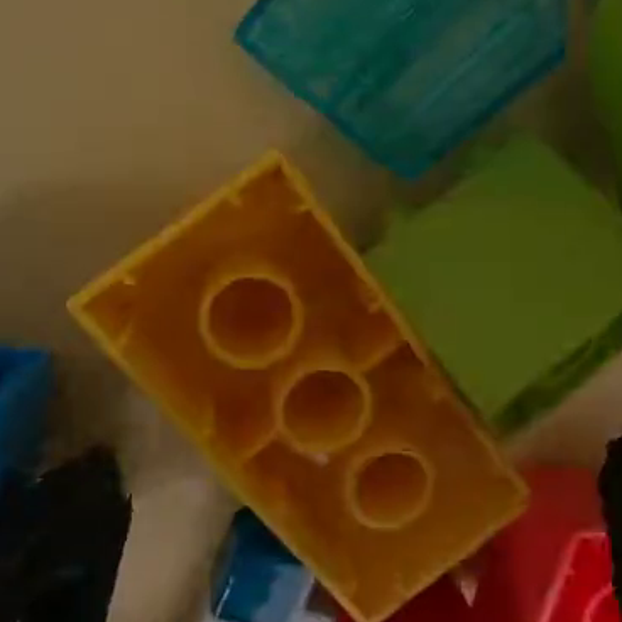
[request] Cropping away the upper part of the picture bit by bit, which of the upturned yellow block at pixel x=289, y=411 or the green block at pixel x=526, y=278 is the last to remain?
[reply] the upturned yellow block
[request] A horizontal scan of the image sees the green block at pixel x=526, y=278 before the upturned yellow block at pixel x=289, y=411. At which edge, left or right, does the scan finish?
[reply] left
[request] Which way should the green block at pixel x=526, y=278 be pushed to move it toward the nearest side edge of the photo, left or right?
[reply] right
